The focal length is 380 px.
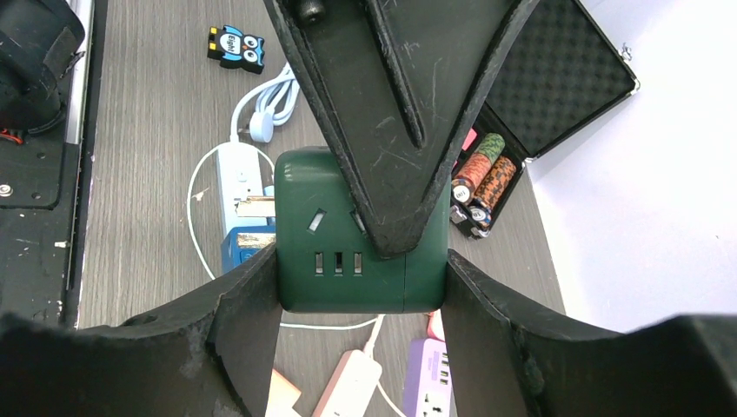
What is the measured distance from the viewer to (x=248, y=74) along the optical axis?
0.501 meters

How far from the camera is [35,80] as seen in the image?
10.63 inches

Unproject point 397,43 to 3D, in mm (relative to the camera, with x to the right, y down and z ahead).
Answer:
(7, -43, 97)

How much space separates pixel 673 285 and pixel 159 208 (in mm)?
705

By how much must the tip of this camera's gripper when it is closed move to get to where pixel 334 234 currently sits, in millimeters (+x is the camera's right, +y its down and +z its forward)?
(-9, -9, -27)

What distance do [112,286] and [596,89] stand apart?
2.366ft

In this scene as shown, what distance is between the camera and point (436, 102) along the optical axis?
103 mm

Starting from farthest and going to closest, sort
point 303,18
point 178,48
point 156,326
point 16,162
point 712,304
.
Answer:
point 712,304 → point 178,48 → point 16,162 → point 303,18 → point 156,326

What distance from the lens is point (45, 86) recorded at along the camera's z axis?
0.279 metres

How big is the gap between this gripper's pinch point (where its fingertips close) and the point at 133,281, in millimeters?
315

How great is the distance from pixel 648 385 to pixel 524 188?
739mm

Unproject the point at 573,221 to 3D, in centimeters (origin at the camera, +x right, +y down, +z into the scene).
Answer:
(37.2, 2.2, 68.7)

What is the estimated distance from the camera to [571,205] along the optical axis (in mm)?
690

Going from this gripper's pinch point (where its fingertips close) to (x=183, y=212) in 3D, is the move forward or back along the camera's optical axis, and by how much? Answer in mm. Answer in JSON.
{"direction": "forward", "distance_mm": 255}

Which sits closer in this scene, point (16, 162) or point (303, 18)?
point (303, 18)

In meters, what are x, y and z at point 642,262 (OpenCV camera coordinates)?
(0.432, 0.084, 0.591)

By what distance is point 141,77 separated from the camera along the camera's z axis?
0.428 meters

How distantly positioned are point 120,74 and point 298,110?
20.9 cm

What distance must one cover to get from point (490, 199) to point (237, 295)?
56.1 cm

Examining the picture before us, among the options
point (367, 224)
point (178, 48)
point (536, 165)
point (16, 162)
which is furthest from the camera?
point (536, 165)

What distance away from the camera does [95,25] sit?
16.59 inches

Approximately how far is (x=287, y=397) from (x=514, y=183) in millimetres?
495

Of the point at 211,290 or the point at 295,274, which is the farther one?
the point at 295,274

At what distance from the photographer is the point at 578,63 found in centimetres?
60.5

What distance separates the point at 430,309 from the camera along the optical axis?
0.130m

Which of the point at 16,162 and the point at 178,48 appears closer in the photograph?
the point at 16,162

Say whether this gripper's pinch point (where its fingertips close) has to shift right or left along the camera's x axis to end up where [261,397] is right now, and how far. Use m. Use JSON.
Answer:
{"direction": "left", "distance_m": 0.030}
